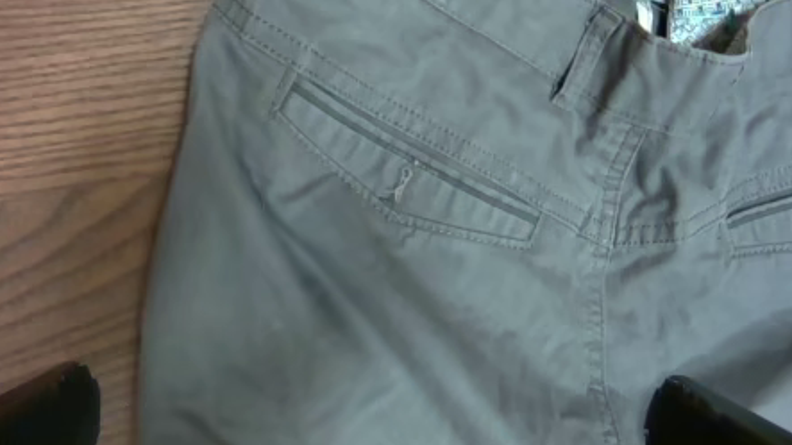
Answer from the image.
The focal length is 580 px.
How far forward must the end effector still travel before its fingertips draw level with the grey garment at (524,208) in millimetres? No need to be exact.
Answer: 180 mm
Could you work out how far sideways the hand must move to line up with the grey garment in millimetres? No need to be exact.
Answer: Right 72 mm
